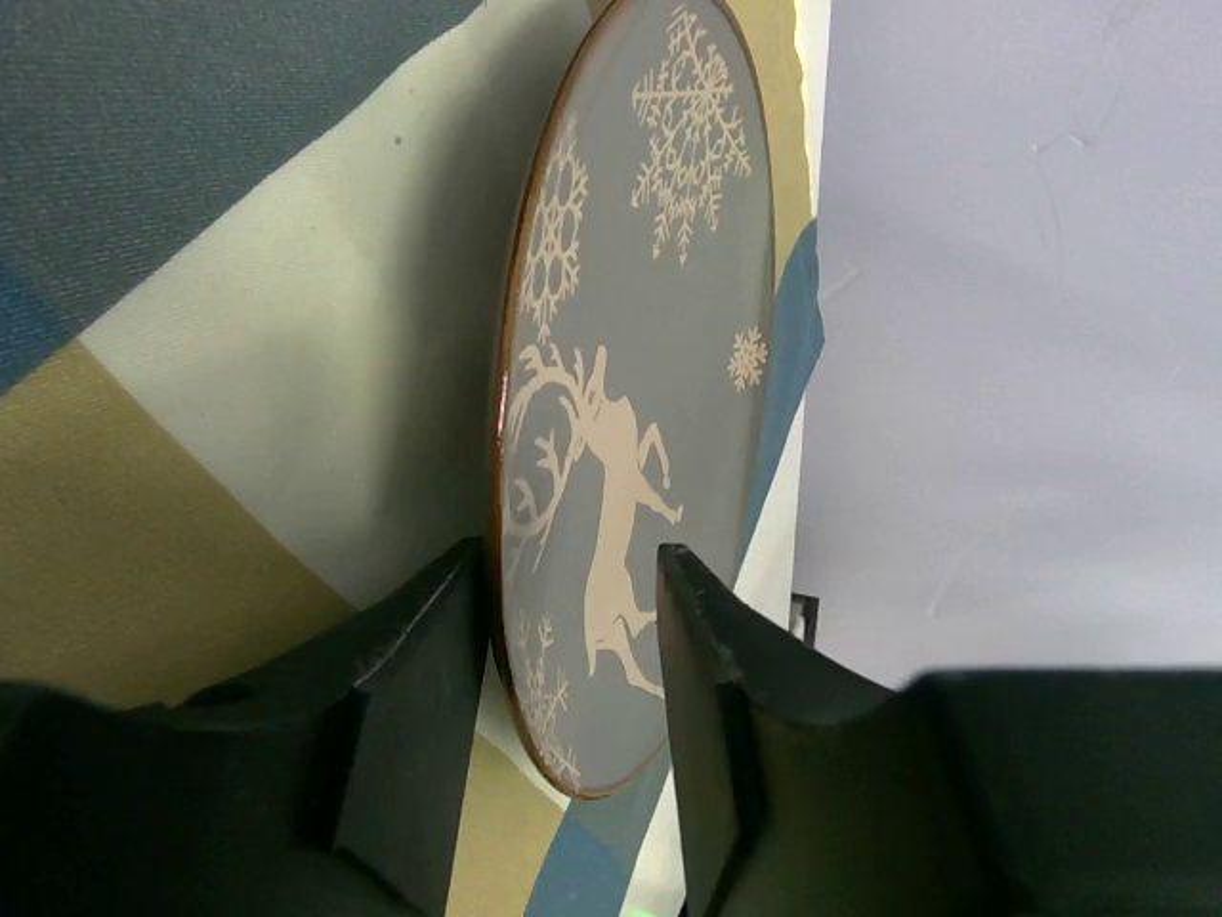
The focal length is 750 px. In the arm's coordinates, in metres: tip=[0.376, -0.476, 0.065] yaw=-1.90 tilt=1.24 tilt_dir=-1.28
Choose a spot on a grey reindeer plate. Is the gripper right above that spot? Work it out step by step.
Grey reindeer plate: pixel (638, 310)
Going straight down, the gripper lands at: (521, 545)
Error right in the image ~ 0.065 m
Error up in the image ~ 0.042 m
Image right, in the arm's axes = (cos(yaw), sin(yaw)) = (cos(-1.90), sin(-1.90)) = (-0.323, -0.946)
Image up, in the arm's axes = (-sin(yaw), cos(yaw)) = (0.946, -0.323)
Move = error right * image right + error up * image up = 0.065 * (-0.323, -0.946) + 0.042 * (0.946, -0.323) = (0.019, -0.075) m
Target = tip + move = (0.376, -0.476) + (0.019, -0.075) = (0.395, -0.551) m
Distance to move = sqrt(0.019**2 + (-0.075)**2) = 0.077 m
Lined up (within 0.02 m)? 0.077 >= 0.02, so no
